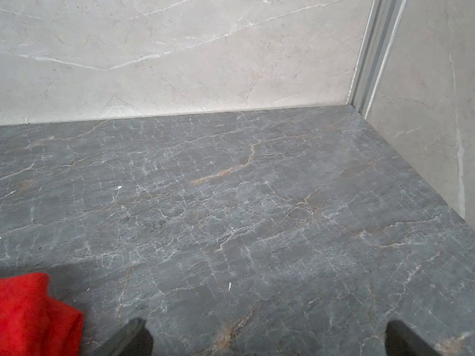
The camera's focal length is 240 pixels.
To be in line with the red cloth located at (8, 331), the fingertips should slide 14.0 centimetres left.
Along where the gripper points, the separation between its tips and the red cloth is 2.5 centimetres.
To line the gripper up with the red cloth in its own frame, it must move 3.5 centimetres down.
